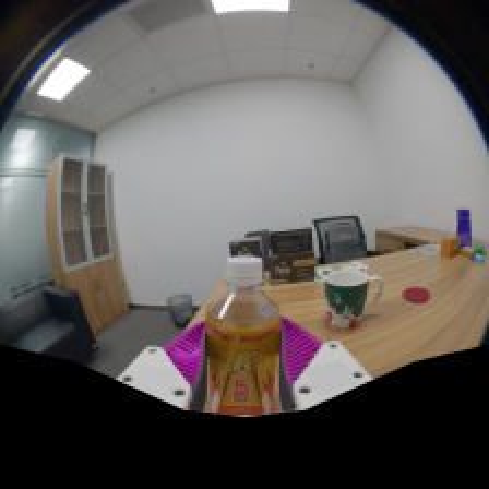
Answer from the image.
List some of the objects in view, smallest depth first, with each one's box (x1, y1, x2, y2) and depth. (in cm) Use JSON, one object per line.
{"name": "green white mug", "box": [325, 269, 384, 330], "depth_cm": 27.8}
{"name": "dark brown box", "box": [271, 227, 312, 255], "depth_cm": 56.3}
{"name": "dark brown box", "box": [269, 251, 314, 284], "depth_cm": 57.5}
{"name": "dark brown box", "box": [229, 236, 262, 258], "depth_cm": 59.1}
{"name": "black mesh office chair", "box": [312, 216, 380, 264], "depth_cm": 125.3}
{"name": "black trash can", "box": [166, 295, 194, 330], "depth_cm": 160.3}

